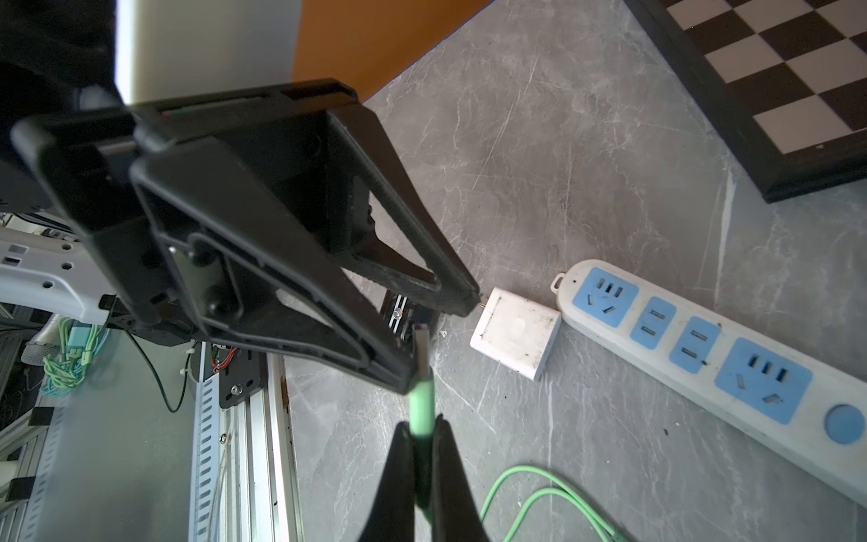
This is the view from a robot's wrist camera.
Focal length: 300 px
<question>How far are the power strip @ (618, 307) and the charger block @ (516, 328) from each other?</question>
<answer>~7.4 cm</answer>
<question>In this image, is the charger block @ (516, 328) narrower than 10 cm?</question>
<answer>yes</answer>
